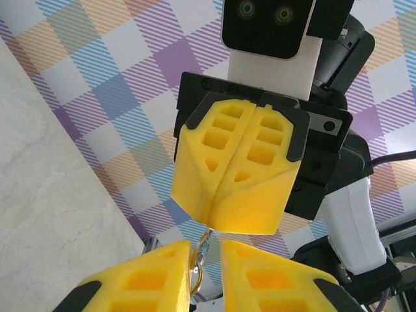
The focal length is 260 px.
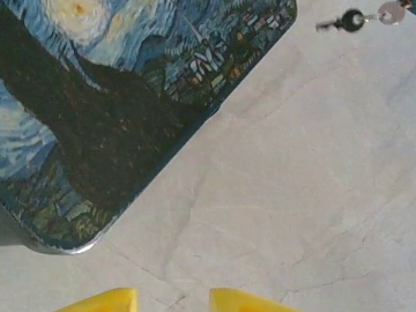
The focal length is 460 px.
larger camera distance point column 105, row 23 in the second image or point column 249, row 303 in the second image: point column 105, row 23 in the second image
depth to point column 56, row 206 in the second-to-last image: 460 mm
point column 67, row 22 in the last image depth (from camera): 144 mm
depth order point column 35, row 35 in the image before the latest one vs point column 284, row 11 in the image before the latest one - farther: point column 35, row 35 in the image before the latest one
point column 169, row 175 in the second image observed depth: 252 mm
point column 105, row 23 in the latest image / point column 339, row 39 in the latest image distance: 278 mm
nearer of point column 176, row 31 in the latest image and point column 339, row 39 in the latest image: point column 176, row 31 in the latest image
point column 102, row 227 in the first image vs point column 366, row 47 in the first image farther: point column 102, row 227 in the first image
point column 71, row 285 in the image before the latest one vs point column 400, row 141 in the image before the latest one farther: point column 400, row 141 in the image before the latest one
